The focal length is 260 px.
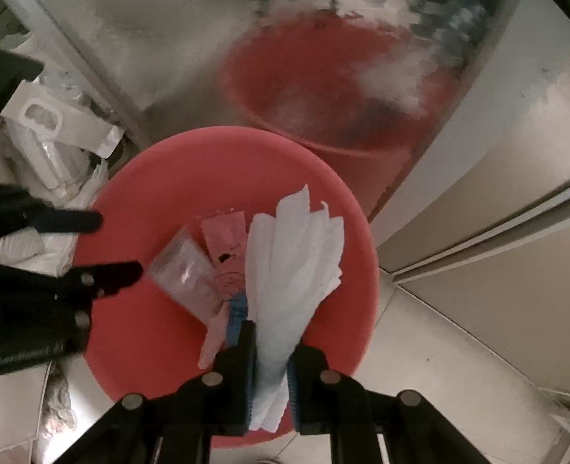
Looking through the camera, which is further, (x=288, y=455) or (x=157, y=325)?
(x=288, y=455)

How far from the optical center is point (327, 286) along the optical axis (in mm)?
116

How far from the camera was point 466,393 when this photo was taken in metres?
0.303

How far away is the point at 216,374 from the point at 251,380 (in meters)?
0.016

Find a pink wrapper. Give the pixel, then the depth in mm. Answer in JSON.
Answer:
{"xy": [224, 243], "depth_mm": 217}

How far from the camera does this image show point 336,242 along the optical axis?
123mm

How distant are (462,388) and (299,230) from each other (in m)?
0.435

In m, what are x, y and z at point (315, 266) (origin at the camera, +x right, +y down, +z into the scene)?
(0.014, 0.015, 0.116)

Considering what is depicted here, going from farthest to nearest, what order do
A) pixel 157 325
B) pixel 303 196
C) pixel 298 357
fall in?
pixel 157 325 > pixel 303 196 > pixel 298 357

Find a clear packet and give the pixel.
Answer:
(186, 273)

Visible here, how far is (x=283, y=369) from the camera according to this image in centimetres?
10.2

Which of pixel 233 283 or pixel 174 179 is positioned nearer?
pixel 174 179

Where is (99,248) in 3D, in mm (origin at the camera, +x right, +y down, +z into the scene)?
(-122, 8, 140)

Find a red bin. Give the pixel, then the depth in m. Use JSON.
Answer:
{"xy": [130, 336], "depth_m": 0.155}

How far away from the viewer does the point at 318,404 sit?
0.215 feet

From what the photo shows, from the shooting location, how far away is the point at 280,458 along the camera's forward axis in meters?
0.295

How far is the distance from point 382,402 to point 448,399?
0.406 meters

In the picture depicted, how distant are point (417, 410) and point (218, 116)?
219 mm

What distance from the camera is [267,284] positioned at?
4.47 inches

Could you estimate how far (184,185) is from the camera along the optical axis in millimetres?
177
